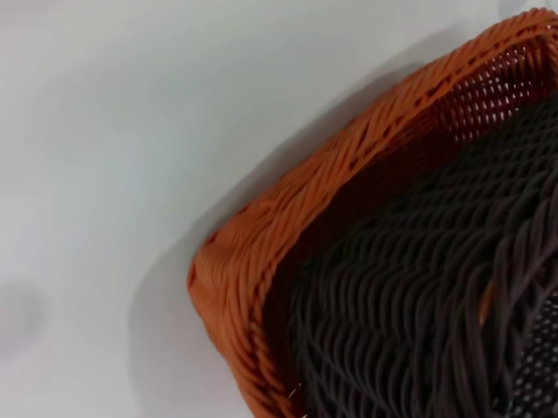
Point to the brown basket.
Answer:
(422, 300)

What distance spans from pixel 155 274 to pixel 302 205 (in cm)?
9.9

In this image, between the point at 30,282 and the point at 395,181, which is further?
the point at 395,181

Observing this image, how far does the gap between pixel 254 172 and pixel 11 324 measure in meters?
0.141

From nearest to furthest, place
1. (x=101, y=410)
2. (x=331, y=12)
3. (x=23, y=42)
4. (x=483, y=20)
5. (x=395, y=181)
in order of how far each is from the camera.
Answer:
(x=23, y=42)
(x=101, y=410)
(x=331, y=12)
(x=395, y=181)
(x=483, y=20)

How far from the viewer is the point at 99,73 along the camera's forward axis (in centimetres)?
23.6

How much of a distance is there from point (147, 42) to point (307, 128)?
11.2 cm

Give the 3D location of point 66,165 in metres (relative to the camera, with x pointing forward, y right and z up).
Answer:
(0.233, -0.091, 0.019)

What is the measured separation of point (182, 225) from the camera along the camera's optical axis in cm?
27.7

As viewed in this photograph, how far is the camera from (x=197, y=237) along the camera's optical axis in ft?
0.934

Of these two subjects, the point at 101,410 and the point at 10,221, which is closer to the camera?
the point at 10,221

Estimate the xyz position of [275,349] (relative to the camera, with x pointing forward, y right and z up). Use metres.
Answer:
(0.211, -0.002, -0.055)

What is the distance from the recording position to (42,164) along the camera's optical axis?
0.227m

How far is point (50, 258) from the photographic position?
0.236m

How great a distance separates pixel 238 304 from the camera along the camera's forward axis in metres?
0.194

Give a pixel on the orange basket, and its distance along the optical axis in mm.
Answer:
(280, 238), 204 mm

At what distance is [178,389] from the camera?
0.294m

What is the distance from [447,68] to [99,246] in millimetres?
190

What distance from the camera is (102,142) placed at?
0.242 m
